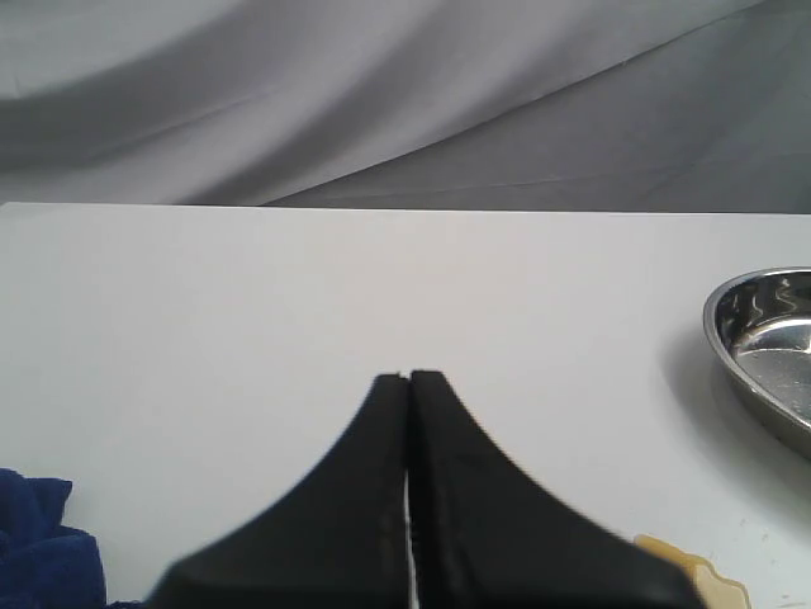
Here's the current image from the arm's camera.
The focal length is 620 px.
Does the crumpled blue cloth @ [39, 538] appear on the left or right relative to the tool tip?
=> That's left.
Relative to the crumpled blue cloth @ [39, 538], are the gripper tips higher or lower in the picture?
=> The gripper tips are higher in the picture.
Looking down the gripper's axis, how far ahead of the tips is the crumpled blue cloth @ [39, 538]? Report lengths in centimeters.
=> About 13.6cm.
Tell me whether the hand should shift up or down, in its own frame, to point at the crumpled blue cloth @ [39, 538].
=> Move down.
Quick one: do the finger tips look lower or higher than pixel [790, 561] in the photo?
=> In the photo, the finger tips appear higher than pixel [790, 561].
